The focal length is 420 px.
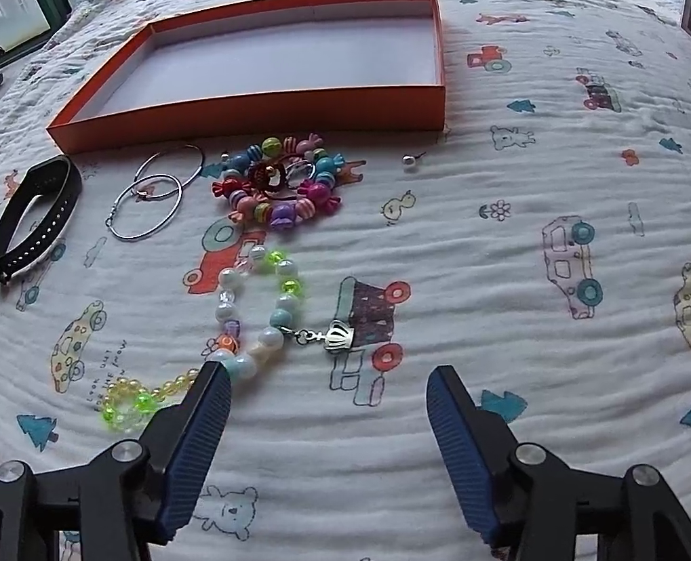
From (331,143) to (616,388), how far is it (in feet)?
0.637

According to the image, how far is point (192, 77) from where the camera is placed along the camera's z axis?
1.023 feet

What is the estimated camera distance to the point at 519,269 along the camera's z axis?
16.9 centimetres

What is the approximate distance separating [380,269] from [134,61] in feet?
1.186

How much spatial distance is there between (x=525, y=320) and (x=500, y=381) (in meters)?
0.029

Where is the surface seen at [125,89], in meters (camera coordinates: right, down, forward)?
(-0.208, -0.181, 0.327)

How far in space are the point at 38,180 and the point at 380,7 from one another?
330mm

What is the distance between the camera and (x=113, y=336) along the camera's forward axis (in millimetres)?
176

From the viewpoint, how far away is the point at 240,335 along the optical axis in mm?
170

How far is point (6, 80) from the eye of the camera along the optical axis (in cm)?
56.2

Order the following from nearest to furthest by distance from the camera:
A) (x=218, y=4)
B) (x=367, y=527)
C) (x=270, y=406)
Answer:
1. (x=367, y=527)
2. (x=270, y=406)
3. (x=218, y=4)

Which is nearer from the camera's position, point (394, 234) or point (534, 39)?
point (394, 234)

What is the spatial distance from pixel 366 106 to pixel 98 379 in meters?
0.199

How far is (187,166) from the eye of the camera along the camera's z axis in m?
0.241

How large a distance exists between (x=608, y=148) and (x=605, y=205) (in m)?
0.053

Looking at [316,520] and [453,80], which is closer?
[316,520]

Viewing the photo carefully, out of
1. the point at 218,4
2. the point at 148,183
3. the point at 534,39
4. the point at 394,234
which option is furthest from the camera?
the point at 218,4

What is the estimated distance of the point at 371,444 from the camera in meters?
0.137

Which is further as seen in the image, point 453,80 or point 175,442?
point 453,80

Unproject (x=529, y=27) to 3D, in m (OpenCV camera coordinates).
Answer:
(0.172, -0.227, 0.301)

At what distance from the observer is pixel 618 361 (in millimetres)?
139

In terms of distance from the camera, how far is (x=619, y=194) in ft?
0.606

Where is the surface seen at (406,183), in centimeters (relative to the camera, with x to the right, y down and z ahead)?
(3.1, -4.9, 20.7)
